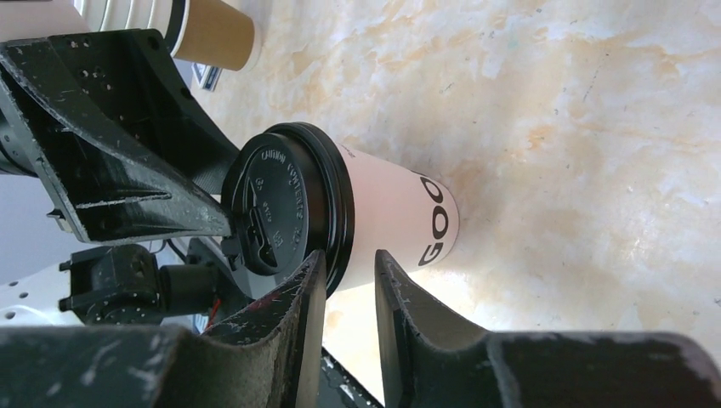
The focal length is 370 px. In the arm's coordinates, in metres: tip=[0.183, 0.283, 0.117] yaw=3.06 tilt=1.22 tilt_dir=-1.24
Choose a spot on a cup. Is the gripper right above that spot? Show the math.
Cup: at (314, 195)
Going straight down, the gripper lands at: (353, 257)
Gap right in the picture ≈ -0.006 m
Gap up in the picture ≈ 0.024 m
Picture right, in the arm's axes = (cos(yaw), sin(yaw)) = (cos(3.06), sin(3.06)) = (-0.997, 0.082)
Picture up, in the arm's axes = (-sin(yaw), cos(yaw)) = (-0.082, -0.997)
Move = gap right × picture right + gap up × picture up = -0.006 × (-0.997, 0.082) + 0.024 × (-0.082, -0.997) = (0.004, -0.024) m
Goal = tip + move = (0.183, 0.283) + (0.004, -0.024) = (0.187, 0.259) m
Length of the move = √(0.004² + (-0.024)²) = 0.024 m
Lined up (within 0.02 m)? 0.024 ≥ 0.02, so no
